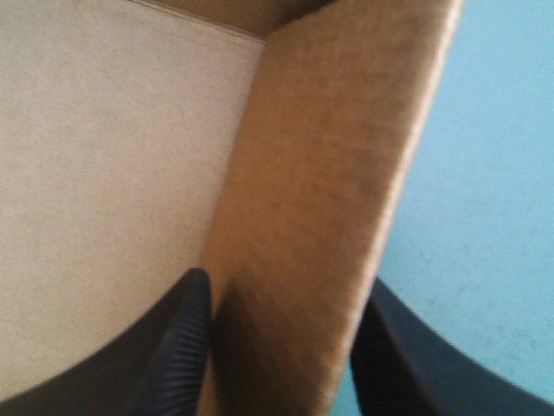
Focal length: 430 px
Could you estimate how far the box at column 320, row 199 is from the camera in centimetres? Number only.
9.4
Estimate the camera's range to point column 523, row 393. (Unit: centimetres) Number only.
6.7
How far off is point column 389, row 296 from whoever took this picture in centimetres? Number only.
10.2
how far away is point column 523, row 393 from the box at column 320, row 199
(Unit: centimetres) Number only.
4.9
Do you think point column 485, row 66 or point column 207, row 287 is closer to the camera?
point column 207, row 287
Find which of point column 207, row 377 and point column 477, row 223 lies farther from the camera.
point column 477, row 223
